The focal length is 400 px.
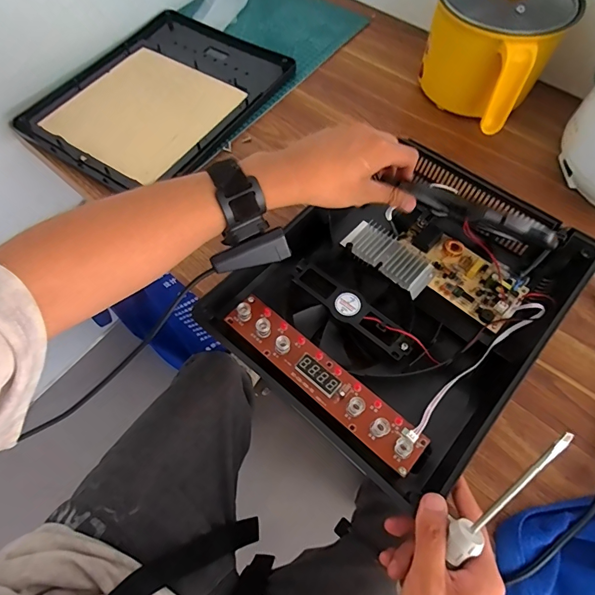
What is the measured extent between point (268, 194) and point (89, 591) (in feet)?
1.512

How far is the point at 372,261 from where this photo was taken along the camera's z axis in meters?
0.436

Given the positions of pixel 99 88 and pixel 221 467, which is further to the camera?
pixel 99 88

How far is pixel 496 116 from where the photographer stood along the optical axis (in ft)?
1.762

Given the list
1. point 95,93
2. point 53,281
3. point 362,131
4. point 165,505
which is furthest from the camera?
point 95,93

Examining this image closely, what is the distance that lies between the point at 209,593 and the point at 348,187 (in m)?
0.470

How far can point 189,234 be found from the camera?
307 millimetres

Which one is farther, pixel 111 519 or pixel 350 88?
pixel 350 88

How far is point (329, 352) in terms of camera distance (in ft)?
1.263

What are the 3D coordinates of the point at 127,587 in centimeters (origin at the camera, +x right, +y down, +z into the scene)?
(-18.2, 31.1, 40.9)

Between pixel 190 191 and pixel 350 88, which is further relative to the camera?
pixel 350 88

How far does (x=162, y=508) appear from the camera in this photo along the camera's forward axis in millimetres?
486

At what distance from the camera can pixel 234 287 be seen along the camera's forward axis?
1.338ft

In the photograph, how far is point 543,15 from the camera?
510 mm

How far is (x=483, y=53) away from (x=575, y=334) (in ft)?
1.184

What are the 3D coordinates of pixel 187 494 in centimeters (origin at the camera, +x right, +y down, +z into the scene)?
(-14.8, 26.4, 51.9)

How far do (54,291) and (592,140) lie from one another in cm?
57.7

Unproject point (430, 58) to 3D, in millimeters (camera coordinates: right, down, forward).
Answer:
(187, -338, 581)

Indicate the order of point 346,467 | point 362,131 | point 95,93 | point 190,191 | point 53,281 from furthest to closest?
point 346,467 > point 95,93 > point 362,131 > point 190,191 > point 53,281

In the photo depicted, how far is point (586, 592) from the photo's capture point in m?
0.317

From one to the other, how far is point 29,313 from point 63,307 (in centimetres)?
2.4

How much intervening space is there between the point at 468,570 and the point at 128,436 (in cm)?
47.0

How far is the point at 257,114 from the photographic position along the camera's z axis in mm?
595
